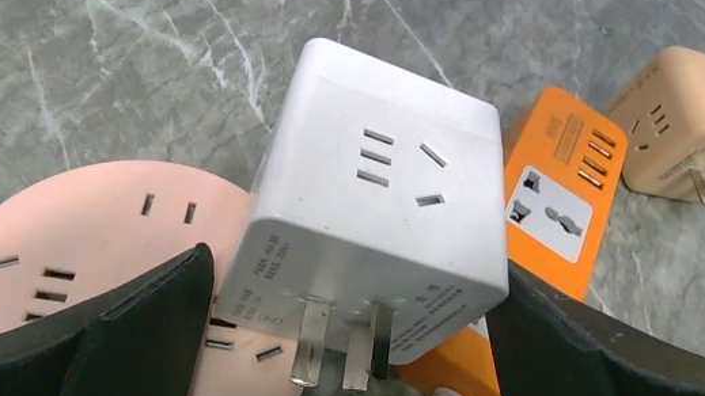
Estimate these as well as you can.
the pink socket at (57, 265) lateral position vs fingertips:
7.9 centimeters to the left
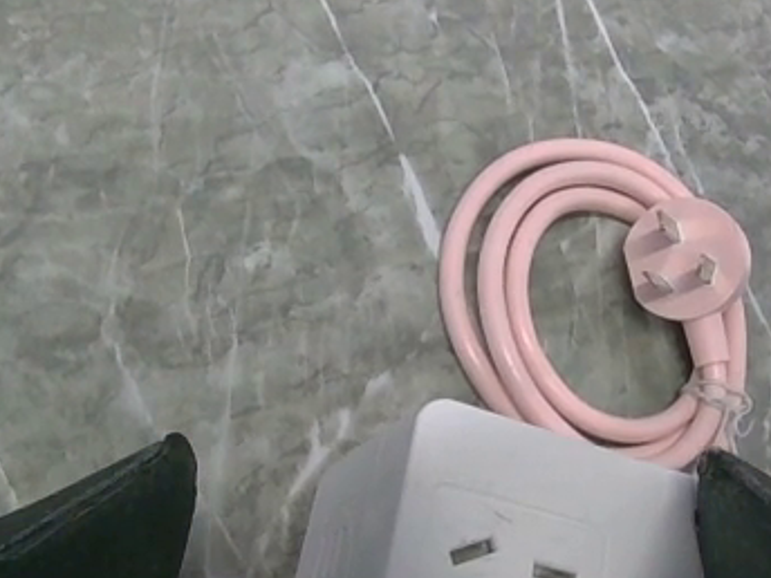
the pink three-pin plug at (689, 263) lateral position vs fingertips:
6.6 centimeters to the right
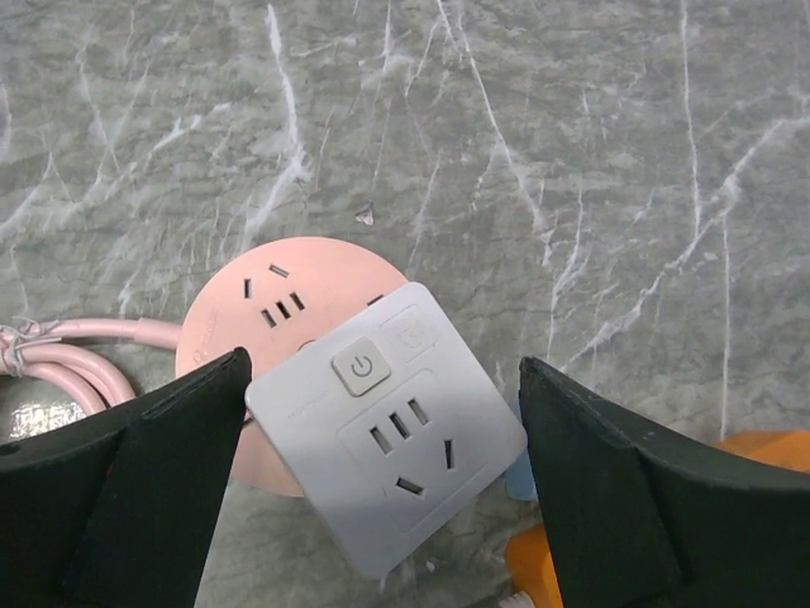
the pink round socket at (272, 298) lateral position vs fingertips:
4.5 centimeters to the left
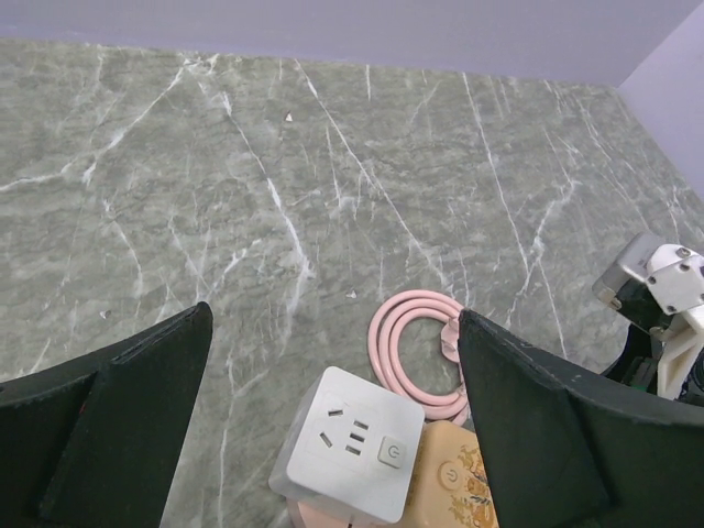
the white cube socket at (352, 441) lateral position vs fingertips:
0.7 centimeters to the right
